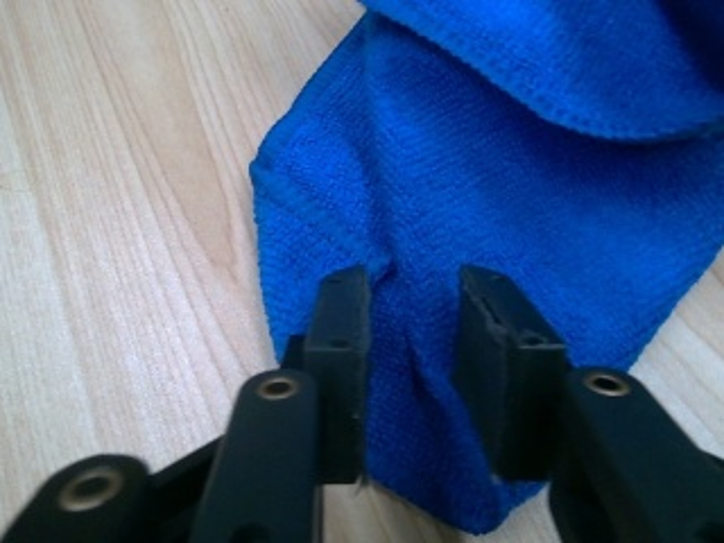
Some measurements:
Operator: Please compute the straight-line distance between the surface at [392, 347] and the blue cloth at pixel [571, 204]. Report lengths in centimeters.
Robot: About 5.3 cm apart.
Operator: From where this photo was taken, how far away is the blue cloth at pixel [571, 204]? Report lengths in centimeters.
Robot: Roughly 11.0 cm from the viewpoint.
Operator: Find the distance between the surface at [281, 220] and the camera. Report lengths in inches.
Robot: The surface at [281, 220] sits about 4.2 in away.
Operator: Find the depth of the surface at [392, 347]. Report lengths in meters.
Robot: 0.095 m from the camera.
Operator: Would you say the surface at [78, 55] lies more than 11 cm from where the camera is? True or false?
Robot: true
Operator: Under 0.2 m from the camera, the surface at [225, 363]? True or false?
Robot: true
